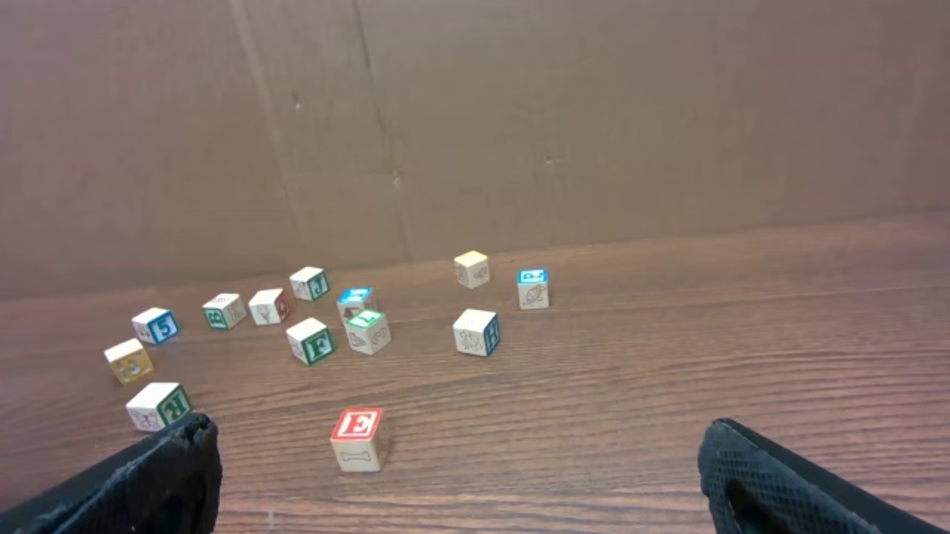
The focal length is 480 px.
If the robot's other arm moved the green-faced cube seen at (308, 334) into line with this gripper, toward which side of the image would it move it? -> Right.
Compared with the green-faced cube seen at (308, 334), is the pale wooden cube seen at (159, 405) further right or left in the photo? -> Left.
